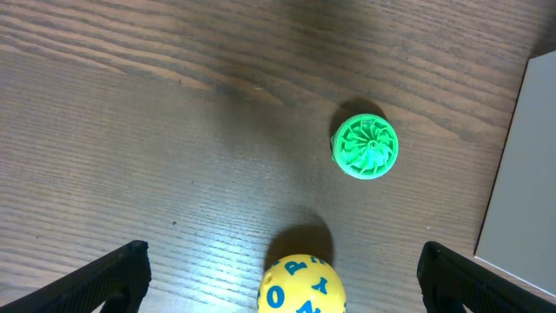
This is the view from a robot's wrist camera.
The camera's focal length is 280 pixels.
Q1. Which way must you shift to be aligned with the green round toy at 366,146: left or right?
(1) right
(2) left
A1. 1

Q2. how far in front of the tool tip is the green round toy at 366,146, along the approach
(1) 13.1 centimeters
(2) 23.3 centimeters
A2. 1

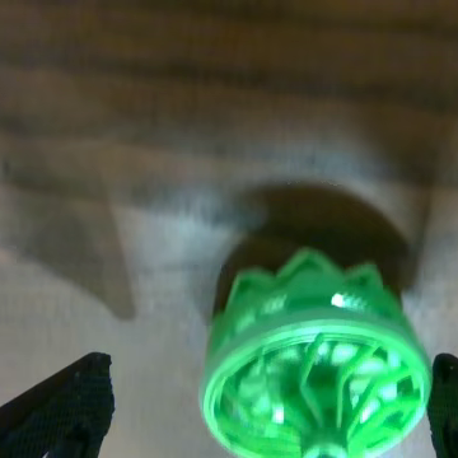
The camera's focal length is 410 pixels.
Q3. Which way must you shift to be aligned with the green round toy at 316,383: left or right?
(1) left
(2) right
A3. 2

